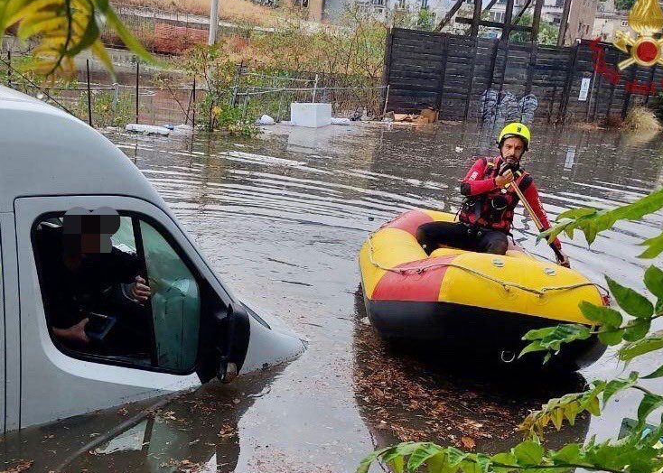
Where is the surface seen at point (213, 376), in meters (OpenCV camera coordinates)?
(-0.81, 0.97, 5.28)

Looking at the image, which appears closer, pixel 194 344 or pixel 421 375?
pixel 194 344

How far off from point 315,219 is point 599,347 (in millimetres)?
5913

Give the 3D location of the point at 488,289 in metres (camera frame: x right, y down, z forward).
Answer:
(1.20, 0.41, 5.95)

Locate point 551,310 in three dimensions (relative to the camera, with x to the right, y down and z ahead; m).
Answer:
(1.65, 0.56, 5.86)

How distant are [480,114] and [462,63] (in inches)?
88.8

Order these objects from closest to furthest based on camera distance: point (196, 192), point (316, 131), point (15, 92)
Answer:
1. point (15, 92)
2. point (196, 192)
3. point (316, 131)

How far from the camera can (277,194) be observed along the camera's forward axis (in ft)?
42.0

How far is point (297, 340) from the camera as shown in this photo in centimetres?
654

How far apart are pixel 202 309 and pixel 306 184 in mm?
9086

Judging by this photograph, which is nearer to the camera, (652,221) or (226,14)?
(652,221)

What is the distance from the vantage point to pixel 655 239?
1246 mm

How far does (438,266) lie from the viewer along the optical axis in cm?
629

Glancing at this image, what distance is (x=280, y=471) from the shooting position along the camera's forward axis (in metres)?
4.75

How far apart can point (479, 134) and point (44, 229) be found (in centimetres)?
2442

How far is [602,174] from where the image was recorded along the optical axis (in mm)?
19331

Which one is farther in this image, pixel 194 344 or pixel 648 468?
pixel 194 344

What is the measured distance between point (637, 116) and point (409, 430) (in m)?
34.3

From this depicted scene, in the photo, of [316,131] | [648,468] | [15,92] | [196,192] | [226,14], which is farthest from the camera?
[226,14]

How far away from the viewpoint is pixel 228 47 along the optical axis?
89.4 ft

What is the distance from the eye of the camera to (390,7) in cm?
3826

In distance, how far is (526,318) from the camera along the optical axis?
591 cm

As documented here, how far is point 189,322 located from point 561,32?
33.1m
